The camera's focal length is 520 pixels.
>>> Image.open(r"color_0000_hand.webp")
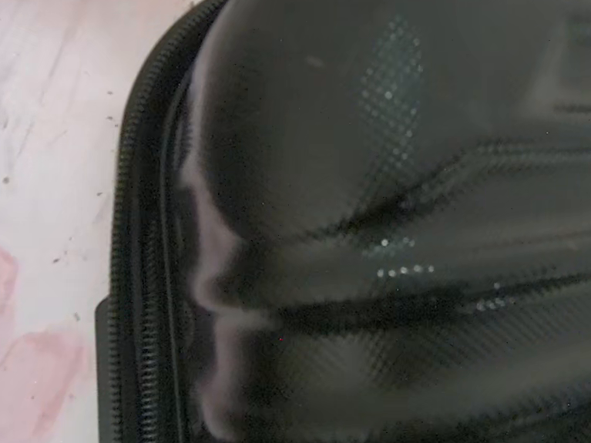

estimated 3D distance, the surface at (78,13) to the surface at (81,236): 89 millimetres
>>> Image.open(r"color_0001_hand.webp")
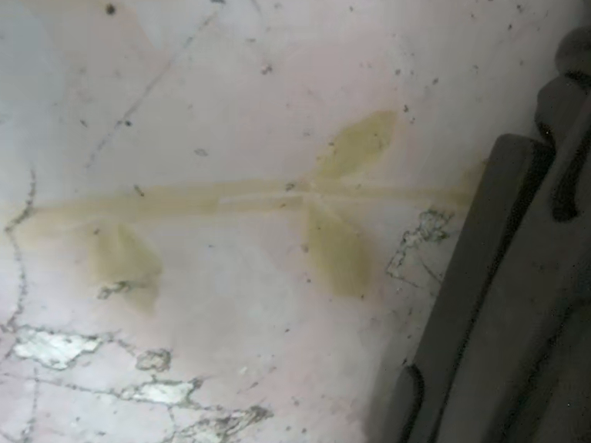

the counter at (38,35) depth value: 120 millimetres
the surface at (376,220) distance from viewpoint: 143 millimetres
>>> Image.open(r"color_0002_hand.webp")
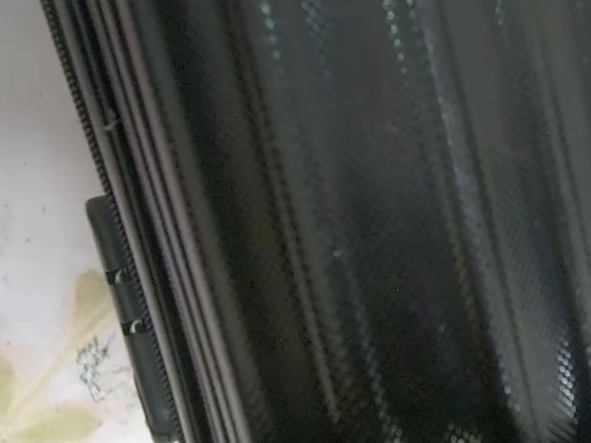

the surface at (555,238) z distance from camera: 82 millimetres
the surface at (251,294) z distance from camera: 81 millimetres
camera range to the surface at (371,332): 77 millimetres
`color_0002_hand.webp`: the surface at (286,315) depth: 79 millimetres
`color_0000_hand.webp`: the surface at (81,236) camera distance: 256 millimetres
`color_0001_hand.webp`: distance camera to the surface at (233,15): 125 millimetres
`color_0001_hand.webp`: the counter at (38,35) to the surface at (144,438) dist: 88 millimetres
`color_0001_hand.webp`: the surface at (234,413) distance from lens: 147 millimetres
